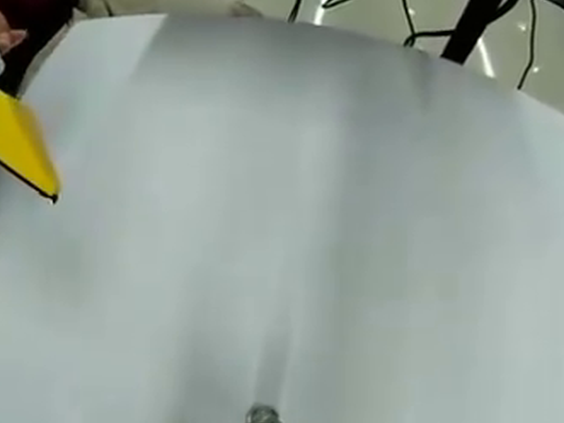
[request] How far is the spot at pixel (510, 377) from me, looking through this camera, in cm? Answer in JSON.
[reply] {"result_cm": 18.4}
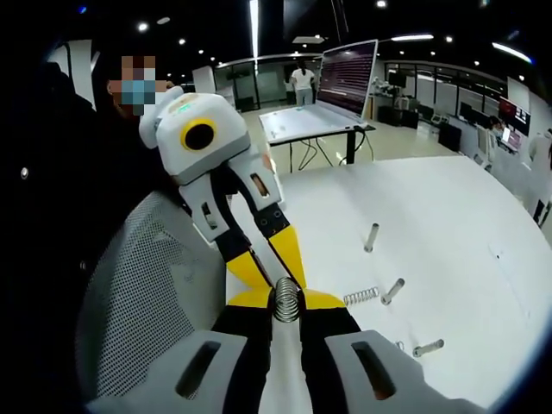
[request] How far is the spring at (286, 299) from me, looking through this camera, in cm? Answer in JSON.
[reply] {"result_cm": 10.7}
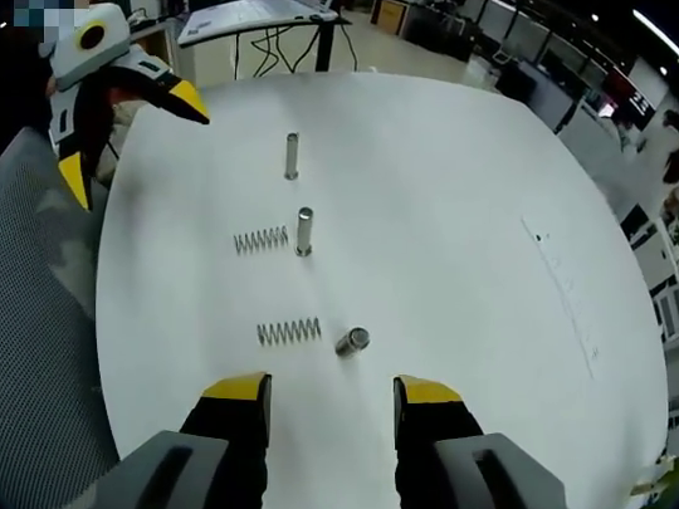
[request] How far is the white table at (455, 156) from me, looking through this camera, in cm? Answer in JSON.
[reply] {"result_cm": 38.8}
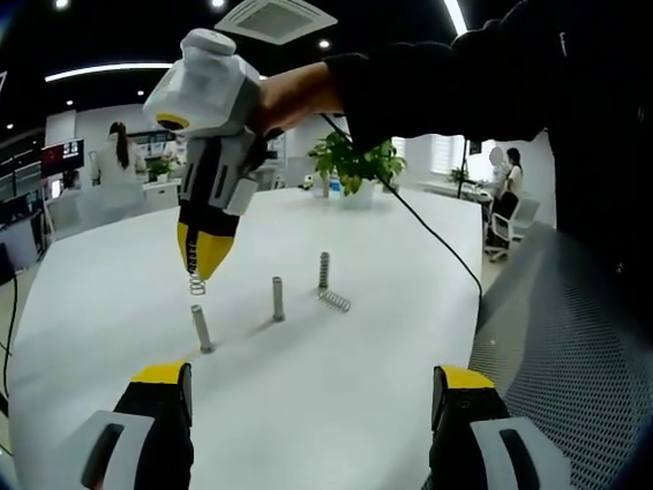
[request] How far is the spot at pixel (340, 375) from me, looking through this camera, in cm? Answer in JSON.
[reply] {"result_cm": 21.8}
